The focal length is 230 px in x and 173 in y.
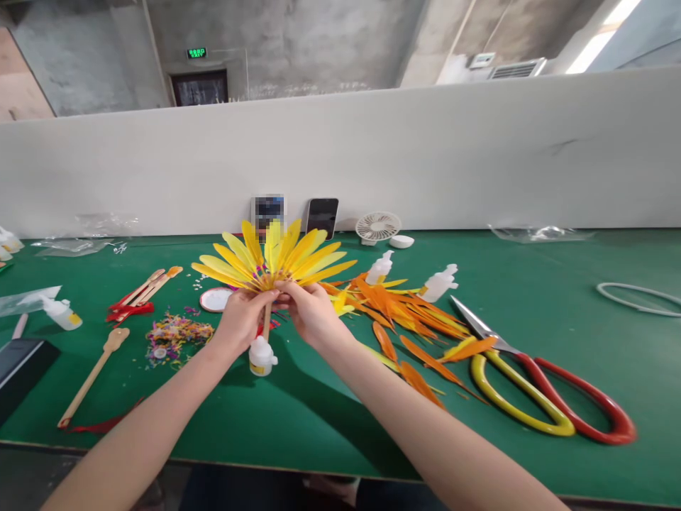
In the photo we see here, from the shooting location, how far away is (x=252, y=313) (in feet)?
0.815

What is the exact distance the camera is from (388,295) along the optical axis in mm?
486

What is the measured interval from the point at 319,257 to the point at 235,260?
102mm

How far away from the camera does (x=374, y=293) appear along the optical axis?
19.02 inches

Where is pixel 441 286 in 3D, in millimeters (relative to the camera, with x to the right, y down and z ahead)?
(152, 70, 499)

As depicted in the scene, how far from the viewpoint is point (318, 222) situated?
0.671 meters

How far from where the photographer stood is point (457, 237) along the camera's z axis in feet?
2.699

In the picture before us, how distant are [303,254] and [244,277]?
81 mm

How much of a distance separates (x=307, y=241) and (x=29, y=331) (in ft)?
1.708

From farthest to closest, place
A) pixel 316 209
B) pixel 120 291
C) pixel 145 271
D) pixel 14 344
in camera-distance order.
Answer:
pixel 316 209, pixel 145 271, pixel 120 291, pixel 14 344

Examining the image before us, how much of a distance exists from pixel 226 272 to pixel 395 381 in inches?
8.46

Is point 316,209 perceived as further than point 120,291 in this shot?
Yes

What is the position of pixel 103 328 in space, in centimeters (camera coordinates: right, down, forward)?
(-37.3, 16.8, 26.2)

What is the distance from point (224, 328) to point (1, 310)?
489 mm

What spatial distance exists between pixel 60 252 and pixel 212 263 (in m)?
0.651

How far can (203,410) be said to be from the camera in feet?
0.737

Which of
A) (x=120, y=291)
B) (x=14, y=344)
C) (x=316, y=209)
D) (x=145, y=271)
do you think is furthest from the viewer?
(x=316, y=209)

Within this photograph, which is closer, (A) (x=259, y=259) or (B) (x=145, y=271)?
(A) (x=259, y=259)

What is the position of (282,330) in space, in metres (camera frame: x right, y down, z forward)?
(-0.083, 0.158, 0.364)

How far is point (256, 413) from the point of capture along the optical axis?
24.4 centimetres

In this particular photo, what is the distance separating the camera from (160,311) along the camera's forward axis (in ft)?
1.070

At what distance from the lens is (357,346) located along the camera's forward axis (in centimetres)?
26.6

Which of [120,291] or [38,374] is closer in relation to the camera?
[38,374]
